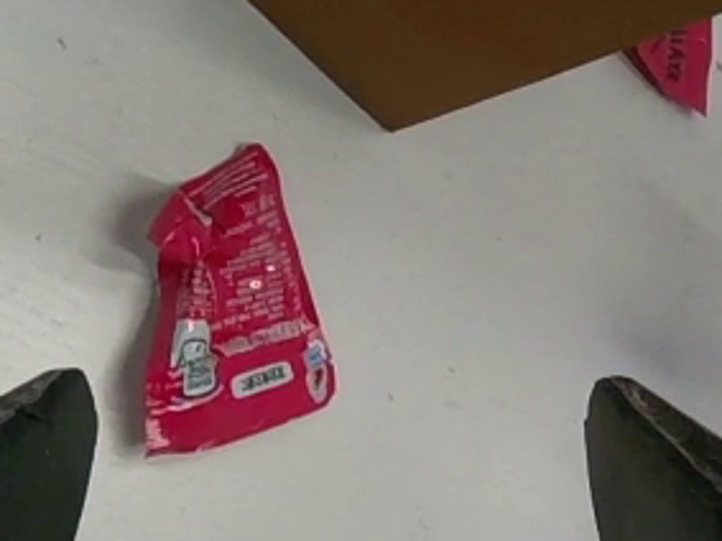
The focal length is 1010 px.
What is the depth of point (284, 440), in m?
0.381
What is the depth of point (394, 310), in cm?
42.3
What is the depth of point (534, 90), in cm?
49.6
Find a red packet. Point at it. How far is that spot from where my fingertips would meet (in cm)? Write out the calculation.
Where the fingertips would meet: pixel (335, 395), depth ≈ 14.9 cm
Red packet: pixel (241, 363), depth ≈ 35.4 cm
Forward = object depth − fingertip depth = 35.4 − 14.9 = 20.5 cm
Right of the fingertips ≈ -4.1 cm
Down from the fingertips ≈ 1.2 cm
Distance = √(forward² + right² + down²) = √(20.5² + (-4.1)² + 1.2²) = 20.9 cm
